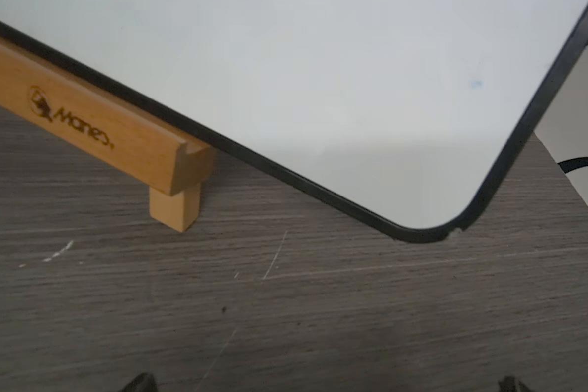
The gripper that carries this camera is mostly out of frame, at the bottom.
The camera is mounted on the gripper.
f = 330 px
| L/R offset from the jaws to the little wooden stand at (34, 96) (inches; positive means right) | -4.7 |
| range to the little wooden stand at (34, 96) (inches) | 5.1 |
| Wrist image vertical direction from the gripper axis for the little wooden stand at (34, 96) | up |
